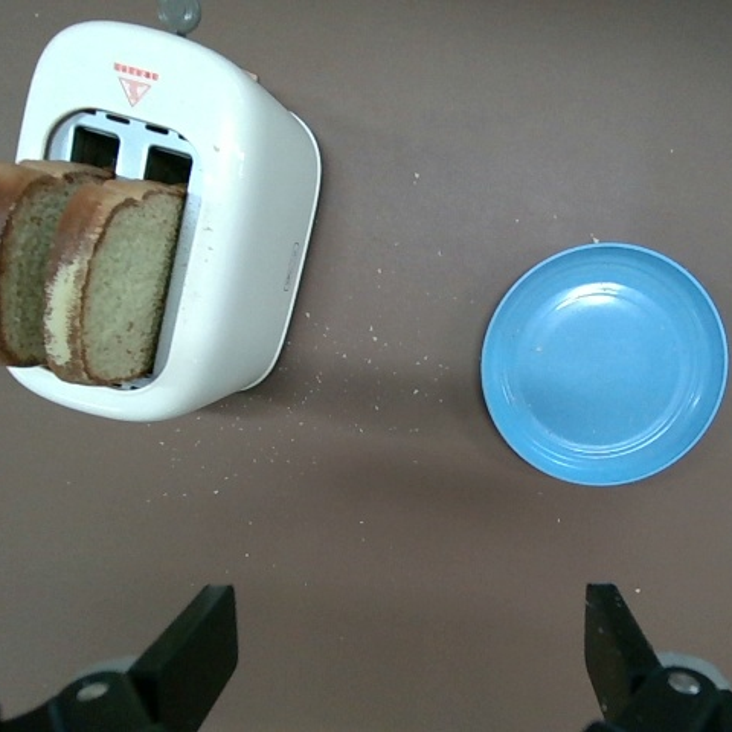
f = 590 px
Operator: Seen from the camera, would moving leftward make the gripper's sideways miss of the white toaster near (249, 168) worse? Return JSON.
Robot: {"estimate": "no"}
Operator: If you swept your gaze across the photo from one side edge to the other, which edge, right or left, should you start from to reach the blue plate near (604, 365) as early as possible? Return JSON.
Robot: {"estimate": "right"}
